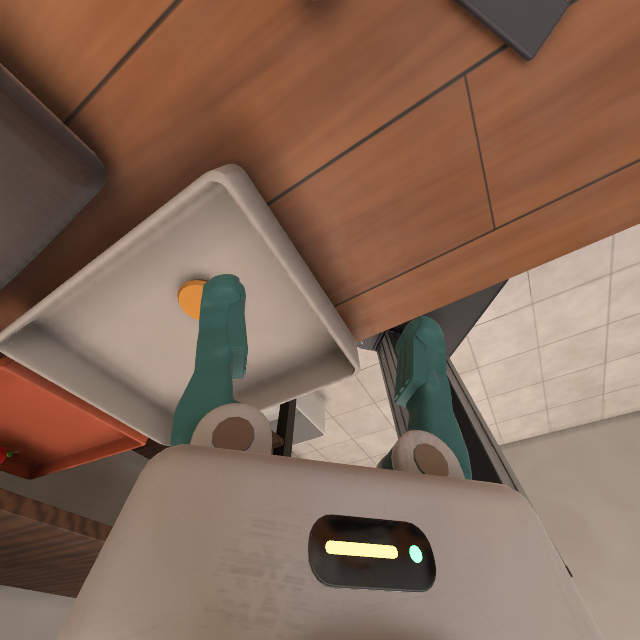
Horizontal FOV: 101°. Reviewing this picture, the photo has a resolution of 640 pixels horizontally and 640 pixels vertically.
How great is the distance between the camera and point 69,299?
0.903 ft

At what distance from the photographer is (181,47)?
17.1 cm

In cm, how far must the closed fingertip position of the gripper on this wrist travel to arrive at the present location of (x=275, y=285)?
15.4

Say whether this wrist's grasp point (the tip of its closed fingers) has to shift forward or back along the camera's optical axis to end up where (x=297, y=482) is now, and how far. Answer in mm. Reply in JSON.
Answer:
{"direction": "back", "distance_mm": 80}

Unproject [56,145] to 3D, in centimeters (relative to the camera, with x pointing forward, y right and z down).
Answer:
(17.3, -17.2, -11.4)

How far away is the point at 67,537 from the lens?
42.9 centimetres

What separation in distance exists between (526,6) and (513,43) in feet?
0.050

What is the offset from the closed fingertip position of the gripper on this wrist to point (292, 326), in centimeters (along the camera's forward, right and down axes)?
(17.3, -3.4, 1.0)

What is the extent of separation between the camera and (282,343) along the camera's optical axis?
0.310 metres

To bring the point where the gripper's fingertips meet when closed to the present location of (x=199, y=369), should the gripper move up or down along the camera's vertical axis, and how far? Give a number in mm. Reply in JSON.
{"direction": "down", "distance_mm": 17}

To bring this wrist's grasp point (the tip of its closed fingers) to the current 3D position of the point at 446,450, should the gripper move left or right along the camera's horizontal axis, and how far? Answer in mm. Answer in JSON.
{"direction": "right", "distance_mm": 31}

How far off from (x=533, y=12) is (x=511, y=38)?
14 mm

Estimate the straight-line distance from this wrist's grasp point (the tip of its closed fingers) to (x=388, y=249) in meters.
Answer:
0.154

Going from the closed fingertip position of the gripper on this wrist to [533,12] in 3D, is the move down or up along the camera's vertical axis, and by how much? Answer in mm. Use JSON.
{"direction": "up", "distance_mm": 181}

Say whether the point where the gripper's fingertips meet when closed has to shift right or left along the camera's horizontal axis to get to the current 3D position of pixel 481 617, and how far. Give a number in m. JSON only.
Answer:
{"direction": "right", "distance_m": 0.019}

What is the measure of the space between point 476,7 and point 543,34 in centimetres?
4.6

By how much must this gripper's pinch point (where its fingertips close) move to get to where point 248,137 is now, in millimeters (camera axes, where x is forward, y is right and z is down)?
(76, -57, -135)

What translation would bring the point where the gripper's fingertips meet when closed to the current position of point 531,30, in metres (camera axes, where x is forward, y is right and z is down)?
(0.039, 0.126, -0.175)

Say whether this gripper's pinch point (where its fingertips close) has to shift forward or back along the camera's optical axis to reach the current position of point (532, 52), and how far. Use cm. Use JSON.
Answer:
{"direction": "forward", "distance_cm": 4.4}

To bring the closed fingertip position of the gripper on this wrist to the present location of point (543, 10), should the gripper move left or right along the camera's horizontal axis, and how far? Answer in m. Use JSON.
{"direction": "right", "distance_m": 0.130}
